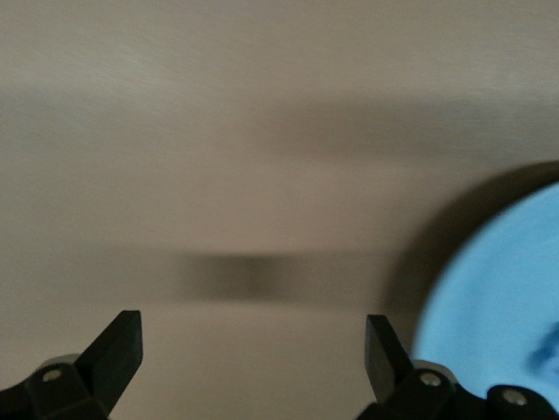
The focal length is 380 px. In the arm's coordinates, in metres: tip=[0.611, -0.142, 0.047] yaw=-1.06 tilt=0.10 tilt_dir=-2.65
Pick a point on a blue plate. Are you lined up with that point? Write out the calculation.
Blue plate: at (505, 319)
Going straight down, the gripper lands at: (259, 283)
Error right in the picture: about 0.135 m
Error up in the picture: about -0.021 m
Picture right, in the arm's axes = (cos(yaw), sin(yaw)) = (cos(-1.06), sin(-1.06)) = (0.489, -0.872)
Picture up, in the arm's axes = (-sin(yaw), cos(yaw)) = (0.872, 0.489)
Move = error right * picture right + error up * picture up = 0.135 * (0.489, -0.872) + (-0.021) * (0.872, 0.489) = (0.048, -0.128) m
Goal = tip + move = (0.611, -0.142) + (0.048, -0.128) = (0.659, -0.270) m
Length of the move = sqrt(0.048^2 + (-0.128)^2) = 0.137 m
Lined up (within 0.02 m)? 0.137 >= 0.02, so no
